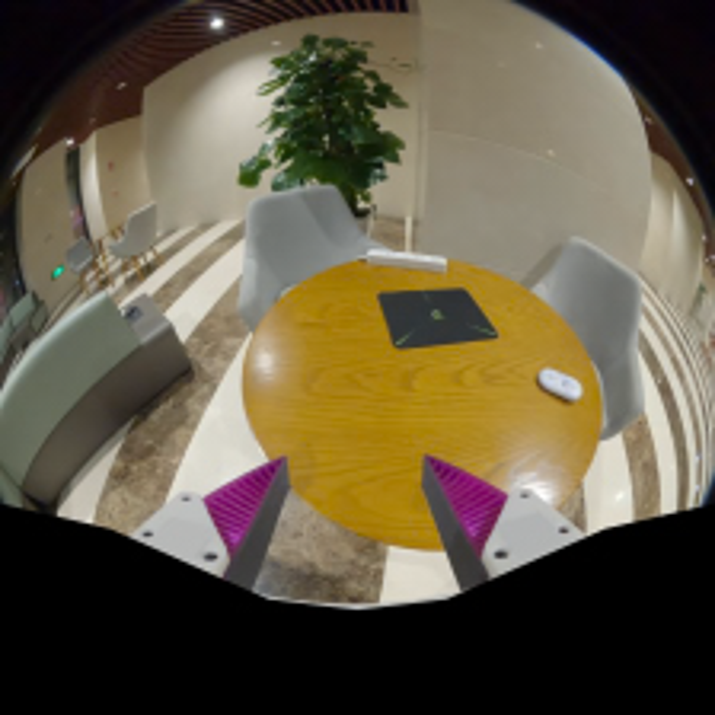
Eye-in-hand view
The real-world distance between the potted plant at (333, 119) and the round wooden table at (400, 400) is approximately 156.5 centimeters.
The camera is separated from the round wooden table at (400, 400) by 46.2 centimeters.
Behind the white mouse at (563, 384), at a greater camera distance, sits point (282, 563), by 40.9 centimeters.
Taking depth into account, the white mouse at (563, 384) and point (269, 151) are 183.5 centimeters apart.
The potted plant at (333, 119) lies at roughly 112.8 centimeters from the camera.
In the real scene, point (183, 266) and point (269, 339) are separated by 292.5 centimeters, point to point.
In this photo, of point (183, 266) and point (196, 362), the one closer to the camera is point (196, 362).
